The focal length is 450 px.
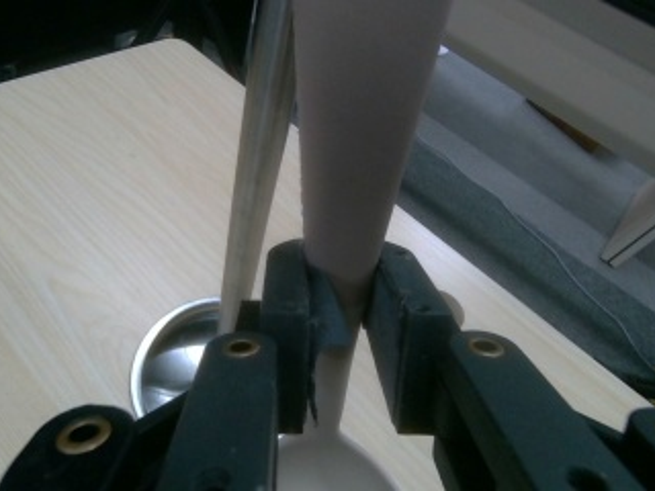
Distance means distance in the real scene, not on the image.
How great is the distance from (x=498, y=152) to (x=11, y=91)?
5.172 ft

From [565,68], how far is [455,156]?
432mm

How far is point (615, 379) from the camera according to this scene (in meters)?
0.472

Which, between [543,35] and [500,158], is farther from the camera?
[500,158]

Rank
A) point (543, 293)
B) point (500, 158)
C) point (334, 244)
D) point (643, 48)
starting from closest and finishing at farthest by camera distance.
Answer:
1. point (334, 244)
2. point (643, 48)
3. point (543, 293)
4. point (500, 158)

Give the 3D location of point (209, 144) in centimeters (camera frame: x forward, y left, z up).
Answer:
(51.5, 13.9, 11.9)

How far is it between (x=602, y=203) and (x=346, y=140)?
1891mm

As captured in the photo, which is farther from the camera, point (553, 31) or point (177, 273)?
point (553, 31)

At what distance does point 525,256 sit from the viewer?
141.6 cm

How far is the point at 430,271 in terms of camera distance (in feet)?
1.620

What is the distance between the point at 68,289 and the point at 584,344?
132.5 centimetres

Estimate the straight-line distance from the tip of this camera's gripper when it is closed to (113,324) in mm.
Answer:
314

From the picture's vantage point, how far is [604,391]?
0.460 m

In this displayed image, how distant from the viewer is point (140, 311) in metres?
0.375

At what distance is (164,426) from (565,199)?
5.921 ft

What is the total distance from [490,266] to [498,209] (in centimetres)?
25.3

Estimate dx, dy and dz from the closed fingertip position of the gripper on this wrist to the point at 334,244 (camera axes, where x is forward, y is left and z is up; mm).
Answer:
(-27, -1, 7)

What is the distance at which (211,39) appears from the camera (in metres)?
1.380

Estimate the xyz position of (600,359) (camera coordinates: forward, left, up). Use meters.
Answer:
(1.269, -0.743, -0.311)

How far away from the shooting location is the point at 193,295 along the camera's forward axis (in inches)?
15.66

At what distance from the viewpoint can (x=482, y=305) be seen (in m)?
0.482

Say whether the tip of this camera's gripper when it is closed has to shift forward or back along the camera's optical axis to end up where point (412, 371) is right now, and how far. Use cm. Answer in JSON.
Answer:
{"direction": "back", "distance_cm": 3.4}

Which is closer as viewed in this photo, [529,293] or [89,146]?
[89,146]

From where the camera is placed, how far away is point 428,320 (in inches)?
3.00

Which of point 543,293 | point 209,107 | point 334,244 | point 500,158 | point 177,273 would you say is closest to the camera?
point 334,244

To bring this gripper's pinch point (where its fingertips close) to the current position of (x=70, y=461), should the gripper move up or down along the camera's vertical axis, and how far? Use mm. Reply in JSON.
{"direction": "down", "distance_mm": 19}

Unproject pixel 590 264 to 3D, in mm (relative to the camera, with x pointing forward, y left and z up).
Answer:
(1474, -831, -62)
